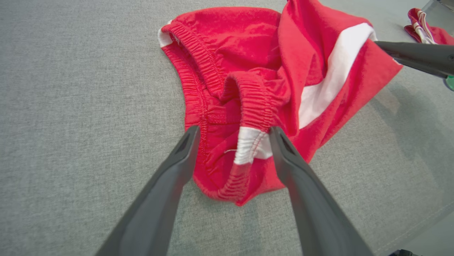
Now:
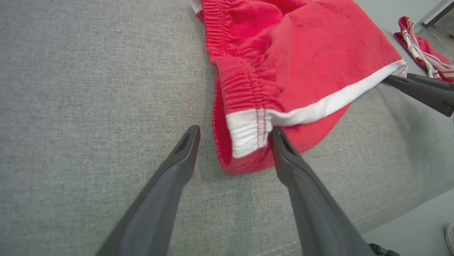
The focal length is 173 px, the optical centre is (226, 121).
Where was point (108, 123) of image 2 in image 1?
[131, 196]
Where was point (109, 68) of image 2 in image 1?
[125, 139]
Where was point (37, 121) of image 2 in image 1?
[69, 205]
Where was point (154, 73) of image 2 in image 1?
[167, 135]
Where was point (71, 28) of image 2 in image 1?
[85, 102]
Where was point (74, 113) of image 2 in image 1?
[100, 192]
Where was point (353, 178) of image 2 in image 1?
[374, 209]
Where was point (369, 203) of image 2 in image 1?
[394, 231]
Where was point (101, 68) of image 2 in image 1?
[118, 140]
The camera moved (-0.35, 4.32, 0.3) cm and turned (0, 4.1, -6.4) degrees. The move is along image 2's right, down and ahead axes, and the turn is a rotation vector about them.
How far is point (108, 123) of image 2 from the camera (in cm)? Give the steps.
In image 1: (131, 196)
Lens distortion: small
Corrected for the turn = (131, 196) rotated by (0, -4.1, 6.4) degrees = (106, 187)
Shift in y = 187 - 123 = 64 px
Pixels from centre = 187 - 121 = 66 px
Depth = (focal length * move down - pixels from centre * move ahead) / shift = (173 * 4.32 - 66 * 0.3) / 64 = (747.36 - 19.8) / 64 = 727.56 / 64 = 11.4 cm
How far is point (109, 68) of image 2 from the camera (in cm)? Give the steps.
In image 1: (125, 139)
Lens distortion: small
Corrected for the turn = (125, 139) rotated by (0, -4.1, 6.4) degrees = (106, 127)
Shift in y = 127 - 68 = 59 px
Pixels from centre = 127 - 121 = 6 px
Depth = (focal length * move down - pixels from centre * move ahead) / shift = (173 * 4.32 - 6 * 0.3) / 59 = (747.36 - 1.8) / 59 = 745.56 / 59 = 12.6 cm
